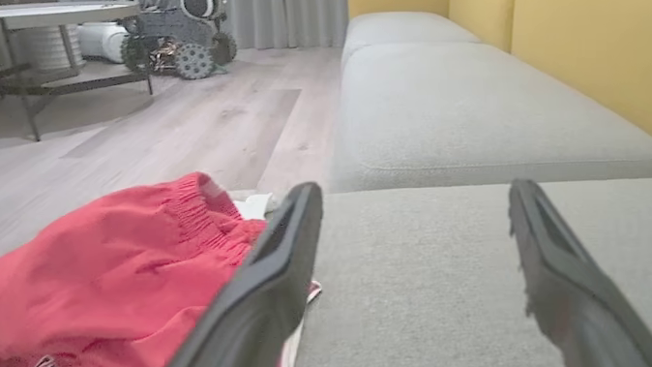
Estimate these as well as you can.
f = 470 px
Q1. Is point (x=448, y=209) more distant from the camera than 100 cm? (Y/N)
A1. N

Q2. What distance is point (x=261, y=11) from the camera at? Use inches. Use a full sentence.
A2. Point (x=261, y=11) lies at roughly 147.8 in from the camera.

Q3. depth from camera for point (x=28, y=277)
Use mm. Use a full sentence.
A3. The range from the camera to point (x=28, y=277) is 276 mm.

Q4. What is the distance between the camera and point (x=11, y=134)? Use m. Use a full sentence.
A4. Point (x=11, y=134) lies at roughly 2.070 m from the camera.

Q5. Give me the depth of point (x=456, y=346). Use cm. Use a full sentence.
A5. Point (x=456, y=346) appears at a camera distance of 30.7 cm.

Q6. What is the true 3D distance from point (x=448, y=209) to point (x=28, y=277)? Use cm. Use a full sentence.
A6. From point (x=448, y=209) to point (x=28, y=277) it is 35.0 cm.

